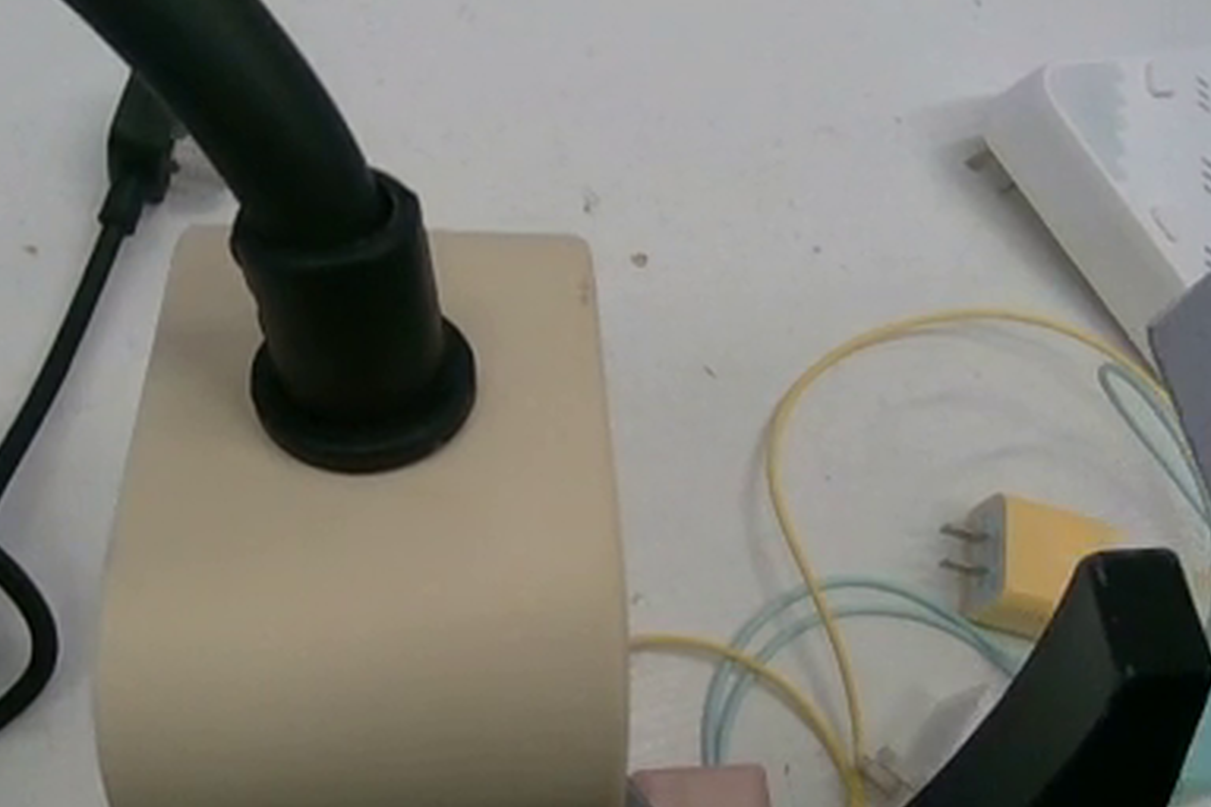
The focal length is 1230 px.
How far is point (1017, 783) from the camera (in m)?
0.152
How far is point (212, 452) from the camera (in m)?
0.078
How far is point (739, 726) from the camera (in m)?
0.382
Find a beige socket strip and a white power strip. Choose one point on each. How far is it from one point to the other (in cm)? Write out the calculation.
Beige socket strip: at (361, 676), depth ≈ 7.2 cm
White power strip: at (1124, 149), depth ≈ 44.7 cm
Difference in the image plane ≈ 28.3 cm
Depth difference = 44.7 - 7.2 = 37.5 cm
Total distance = sqrt(difference in the image plane^2 + depth difference^2) = sqrt(28.3^2 + 37.5^2) = 47.0 cm
